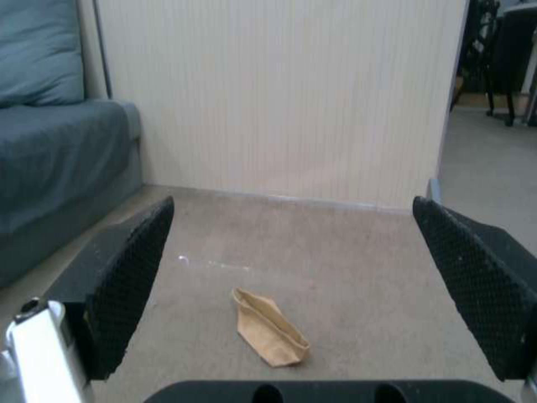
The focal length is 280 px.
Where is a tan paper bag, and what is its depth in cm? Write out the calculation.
Pixel: (268, 326)
Endpoints: (232, 292), (297, 364)
Apparent span = √((297 − 232)² + (364 − 292)²) = 97 px
True span ≈ 21.0 cm
Depth = focal length × true span ÷ apparent span = 280 × 21.0 ÷ 97 = 60.6 cm
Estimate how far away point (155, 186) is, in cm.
125.7
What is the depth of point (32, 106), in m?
0.965
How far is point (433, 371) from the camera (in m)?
0.534
